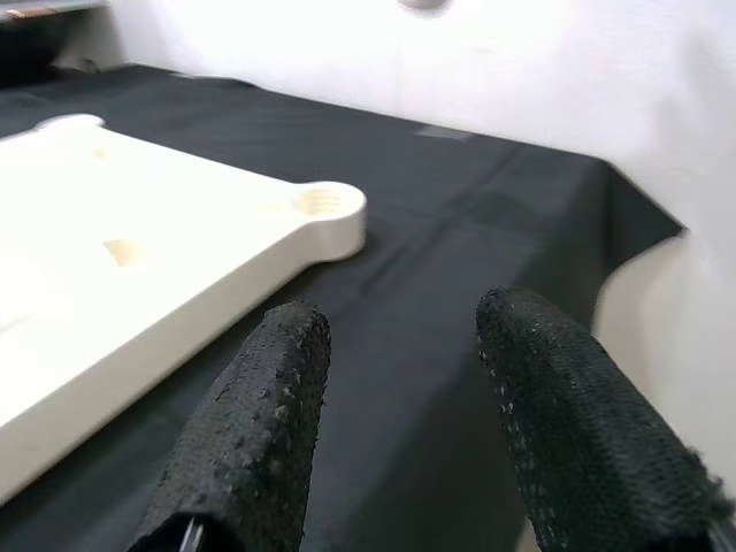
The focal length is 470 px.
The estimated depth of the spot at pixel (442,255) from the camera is 13.0 inches.
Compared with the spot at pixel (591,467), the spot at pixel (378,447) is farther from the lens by 5.8 inches.
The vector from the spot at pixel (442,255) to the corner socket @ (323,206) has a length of 3.6 inches.
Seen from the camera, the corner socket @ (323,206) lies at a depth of 13.3 inches.
